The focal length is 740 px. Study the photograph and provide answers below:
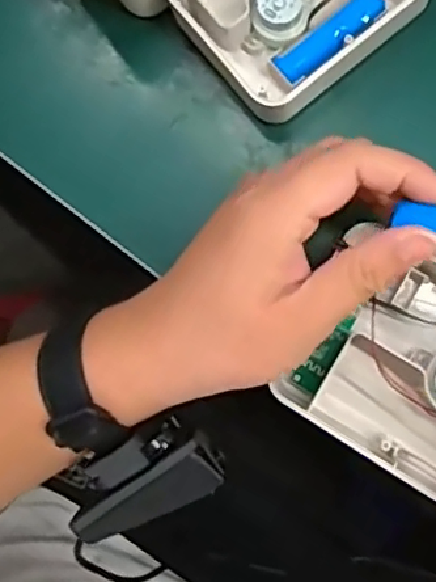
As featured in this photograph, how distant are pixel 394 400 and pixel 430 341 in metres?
0.04

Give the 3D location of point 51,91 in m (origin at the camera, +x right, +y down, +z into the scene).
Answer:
(-0.098, -0.118, 0.436)

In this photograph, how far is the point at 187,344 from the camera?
1.046 feet

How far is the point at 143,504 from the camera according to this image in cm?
35.5

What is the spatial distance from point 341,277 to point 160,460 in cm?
11.9

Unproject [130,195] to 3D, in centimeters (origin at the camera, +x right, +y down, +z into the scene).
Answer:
(-4.9, -5.4, 41.8)

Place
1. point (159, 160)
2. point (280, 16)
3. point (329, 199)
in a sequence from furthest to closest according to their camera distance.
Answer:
point (159, 160)
point (280, 16)
point (329, 199)

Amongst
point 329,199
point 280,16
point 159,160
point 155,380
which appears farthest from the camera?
point 159,160

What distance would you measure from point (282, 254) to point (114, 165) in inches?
6.17

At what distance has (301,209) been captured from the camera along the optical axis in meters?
0.30

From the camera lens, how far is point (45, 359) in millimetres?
347

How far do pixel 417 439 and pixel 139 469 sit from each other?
141 mm

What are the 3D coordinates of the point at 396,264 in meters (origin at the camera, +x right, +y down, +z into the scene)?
(0.074, -0.011, 0.303)

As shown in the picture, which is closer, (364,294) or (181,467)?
(364,294)

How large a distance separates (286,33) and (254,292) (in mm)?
161

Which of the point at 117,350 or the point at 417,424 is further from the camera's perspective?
the point at 417,424

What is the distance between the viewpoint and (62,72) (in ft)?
1.43

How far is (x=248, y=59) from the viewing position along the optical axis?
0.40 metres

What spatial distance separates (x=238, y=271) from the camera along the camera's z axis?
306 millimetres

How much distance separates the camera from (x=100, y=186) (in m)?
0.42

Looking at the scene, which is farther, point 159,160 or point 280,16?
point 159,160

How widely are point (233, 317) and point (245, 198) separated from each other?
5.0 centimetres

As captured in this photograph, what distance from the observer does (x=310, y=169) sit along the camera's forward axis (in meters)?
0.30
